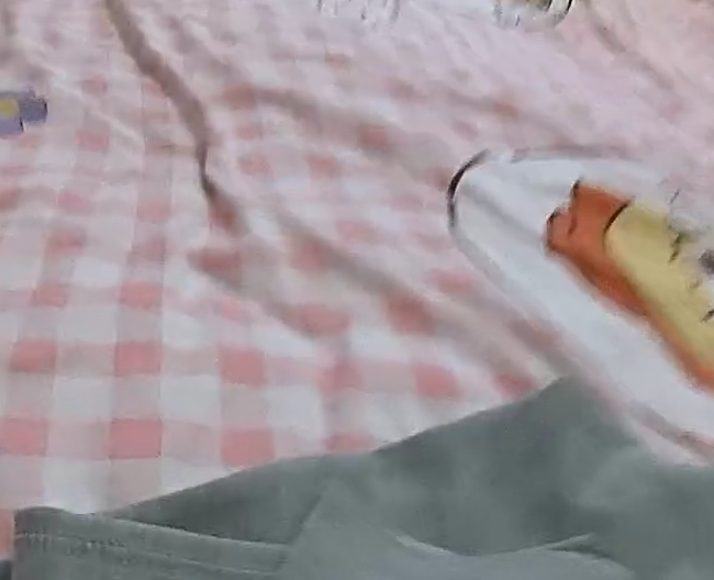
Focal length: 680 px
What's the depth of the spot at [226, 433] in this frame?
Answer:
8.3 in
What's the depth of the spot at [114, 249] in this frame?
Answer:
10.8 in
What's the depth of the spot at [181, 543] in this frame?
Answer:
6.3 in
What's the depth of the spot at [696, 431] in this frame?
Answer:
10.6 in
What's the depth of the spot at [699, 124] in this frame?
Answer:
24.8 in
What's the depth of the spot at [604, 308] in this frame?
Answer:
12.8 in
